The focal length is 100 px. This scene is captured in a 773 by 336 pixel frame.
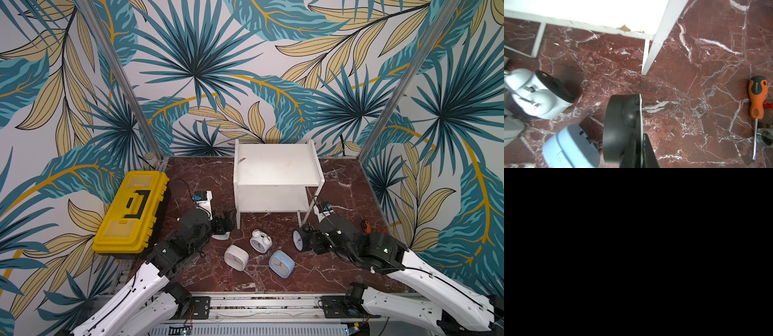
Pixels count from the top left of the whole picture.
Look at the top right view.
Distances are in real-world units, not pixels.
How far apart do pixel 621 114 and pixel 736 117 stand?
0.315m

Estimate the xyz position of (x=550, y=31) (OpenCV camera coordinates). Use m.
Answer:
(-0.239, -0.134, 0.265)

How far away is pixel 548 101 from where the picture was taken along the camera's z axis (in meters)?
0.157

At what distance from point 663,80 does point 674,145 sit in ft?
0.490

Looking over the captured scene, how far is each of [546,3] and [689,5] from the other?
0.354m

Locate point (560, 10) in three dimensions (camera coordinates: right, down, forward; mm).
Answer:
(-81, -72, 101)

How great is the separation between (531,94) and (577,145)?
102 millimetres

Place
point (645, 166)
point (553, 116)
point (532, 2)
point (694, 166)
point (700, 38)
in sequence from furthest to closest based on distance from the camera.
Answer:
point (700, 38) → point (694, 166) → point (553, 116) → point (532, 2) → point (645, 166)

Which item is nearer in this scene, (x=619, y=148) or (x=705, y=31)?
(x=619, y=148)

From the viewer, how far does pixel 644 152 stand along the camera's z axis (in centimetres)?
7.2

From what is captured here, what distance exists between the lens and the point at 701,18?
0.975ft

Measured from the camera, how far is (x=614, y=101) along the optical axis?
0.421ft

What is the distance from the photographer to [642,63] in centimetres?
26.8

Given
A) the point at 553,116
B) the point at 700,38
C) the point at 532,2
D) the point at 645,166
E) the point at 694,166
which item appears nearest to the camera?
the point at 645,166

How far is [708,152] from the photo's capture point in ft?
0.808

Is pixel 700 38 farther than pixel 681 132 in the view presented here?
Yes

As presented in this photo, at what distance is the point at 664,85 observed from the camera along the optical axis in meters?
0.263

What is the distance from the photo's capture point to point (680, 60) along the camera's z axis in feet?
0.901

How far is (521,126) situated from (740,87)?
547mm

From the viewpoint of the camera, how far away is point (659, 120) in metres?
0.250

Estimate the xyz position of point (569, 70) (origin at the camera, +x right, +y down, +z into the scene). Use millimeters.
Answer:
(-175, -32, 254)

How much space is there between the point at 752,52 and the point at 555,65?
55.0cm
